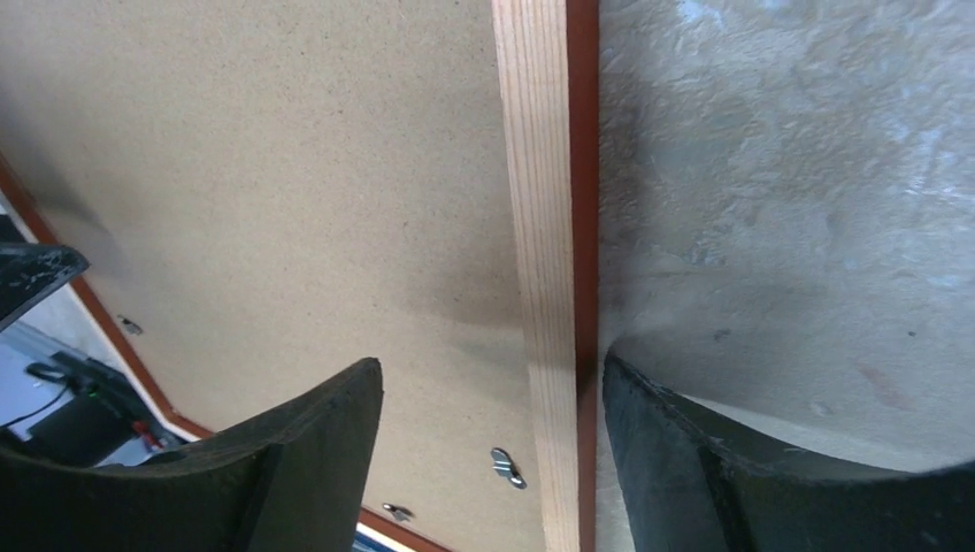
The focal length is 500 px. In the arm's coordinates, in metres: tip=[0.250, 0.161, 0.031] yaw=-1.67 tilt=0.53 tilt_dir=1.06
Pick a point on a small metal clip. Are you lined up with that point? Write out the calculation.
Small metal clip: pixel (506, 468)
Going straight down, the gripper lands at: (512, 342)
Offset right in the picture ≈ -0.001 m
Offset up in the picture ≈ -0.068 m
Picture right, in the arm's axes = (cos(yaw), sin(yaw)) = (cos(-1.67), sin(-1.67)) = (-0.099, -0.995)
Picture up, in the arm's axes = (-sin(yaw), cos(yaw)) = (0.995, -0.099)
Move = offset right * picture right + offset up * picture up = -0.001 * (-0.099, -0.995) + (-0.068) * (0.995, -0.099) = (-0.068, 0.008) m
New position = tip + move = (0.250, 0.161) + (-0.068, 0.008) = (0.182, 0.169) m
Length of the move = sqrt((-0.068)^2 + 0.008^2) = 0.068 m
Lined up (within 0.02 m)? 0.068 >= 0.02, so no
